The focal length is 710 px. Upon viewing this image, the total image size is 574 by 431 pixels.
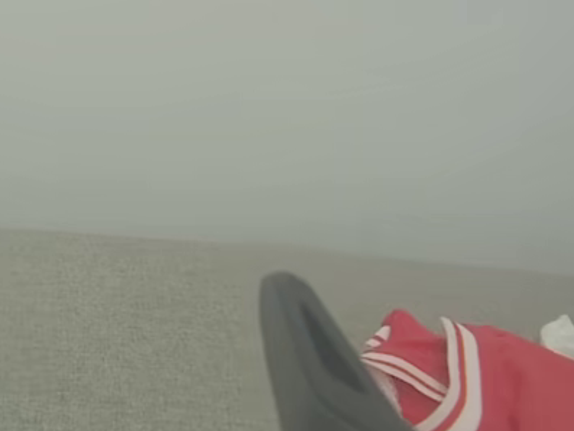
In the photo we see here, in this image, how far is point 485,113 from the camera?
64.3 cm

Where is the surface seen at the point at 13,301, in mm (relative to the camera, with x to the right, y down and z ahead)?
(-138, 43, 340)

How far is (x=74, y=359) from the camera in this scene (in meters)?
0.307

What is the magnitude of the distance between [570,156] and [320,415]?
2.145 feet

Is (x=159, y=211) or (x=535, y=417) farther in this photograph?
(x=159, y=211)

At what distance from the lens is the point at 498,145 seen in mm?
660

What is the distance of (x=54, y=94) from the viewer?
544 millimetres

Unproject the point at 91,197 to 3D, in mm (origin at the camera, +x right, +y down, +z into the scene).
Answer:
(-166, -16, 588)

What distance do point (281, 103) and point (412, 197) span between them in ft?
0.502

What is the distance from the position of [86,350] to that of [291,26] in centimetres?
34.3

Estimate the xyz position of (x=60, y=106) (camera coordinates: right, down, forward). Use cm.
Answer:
(-18.1, -8.9, 54.9)

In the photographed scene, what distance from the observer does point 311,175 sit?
62.9cm

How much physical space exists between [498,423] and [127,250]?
231 mm

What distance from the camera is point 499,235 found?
2.304 ft

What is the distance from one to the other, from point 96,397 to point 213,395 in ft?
0.169

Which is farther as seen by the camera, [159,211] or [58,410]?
[159,211]

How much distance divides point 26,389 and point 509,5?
492 mm

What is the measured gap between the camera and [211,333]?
0.350 m

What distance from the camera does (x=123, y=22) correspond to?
53.5 centimetres

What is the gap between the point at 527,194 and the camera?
68.9cm
